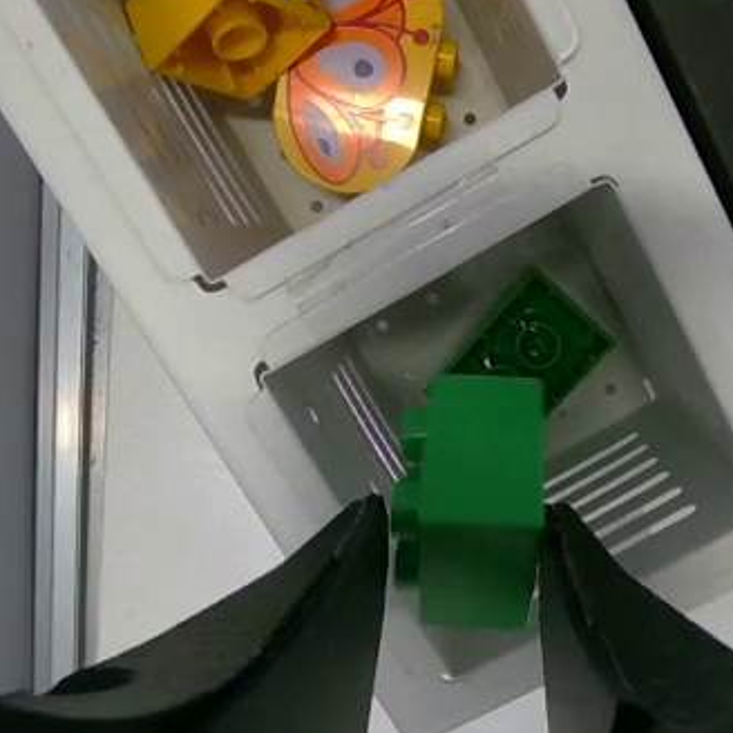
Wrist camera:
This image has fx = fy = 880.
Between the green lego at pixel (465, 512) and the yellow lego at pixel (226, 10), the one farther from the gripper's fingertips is the yellow lego.
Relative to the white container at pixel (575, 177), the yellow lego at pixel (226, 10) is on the left in the image.
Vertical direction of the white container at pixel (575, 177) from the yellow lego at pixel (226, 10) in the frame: down
